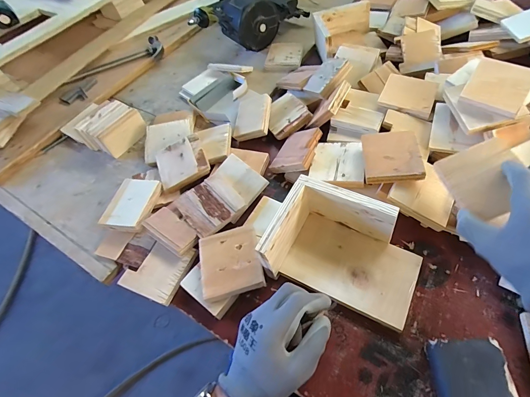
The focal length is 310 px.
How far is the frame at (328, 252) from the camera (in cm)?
41.7
